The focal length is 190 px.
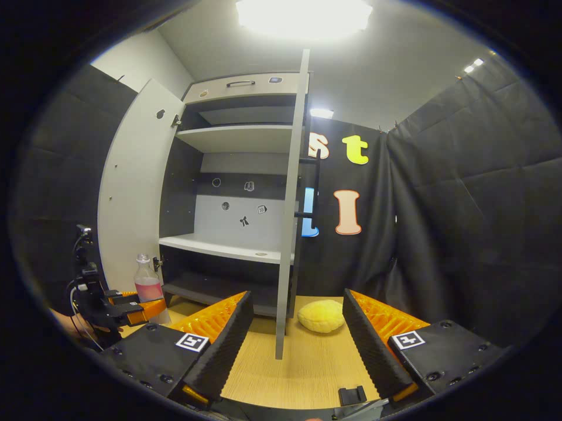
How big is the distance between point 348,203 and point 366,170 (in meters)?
0.301

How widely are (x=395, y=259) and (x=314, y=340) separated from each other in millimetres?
788

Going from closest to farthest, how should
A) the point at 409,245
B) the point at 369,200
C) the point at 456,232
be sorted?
the point at 456,232 < the point at 409,245 < the point at 369,200

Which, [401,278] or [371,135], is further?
[371,135]

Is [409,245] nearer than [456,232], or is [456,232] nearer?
[456,232]

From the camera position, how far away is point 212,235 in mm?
839

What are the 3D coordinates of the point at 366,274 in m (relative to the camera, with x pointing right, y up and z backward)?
(0.533, -0.458, -1.024)

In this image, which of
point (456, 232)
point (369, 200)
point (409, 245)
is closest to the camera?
point (456, 232)

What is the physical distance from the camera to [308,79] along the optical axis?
1.653 feet

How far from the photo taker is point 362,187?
109.8 cm

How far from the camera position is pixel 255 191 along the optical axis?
0.841m

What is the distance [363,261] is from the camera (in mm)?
1031

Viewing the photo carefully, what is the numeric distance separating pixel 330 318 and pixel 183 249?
0.713m

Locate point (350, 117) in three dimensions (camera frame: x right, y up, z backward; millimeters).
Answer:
(547, 866, -1281)

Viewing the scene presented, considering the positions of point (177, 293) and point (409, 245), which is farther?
point (409, 245)

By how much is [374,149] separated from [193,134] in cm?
116.2

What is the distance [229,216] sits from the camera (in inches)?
33.09

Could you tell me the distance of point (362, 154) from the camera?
1150mm

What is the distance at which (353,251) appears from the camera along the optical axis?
3.437ft

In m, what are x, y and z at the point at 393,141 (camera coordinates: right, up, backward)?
(0.793, 0.572, -1.090)

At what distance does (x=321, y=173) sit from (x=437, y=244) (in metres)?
0.810

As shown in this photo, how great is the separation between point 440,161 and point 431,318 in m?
0.891

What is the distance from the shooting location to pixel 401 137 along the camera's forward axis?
98.2 centimetres
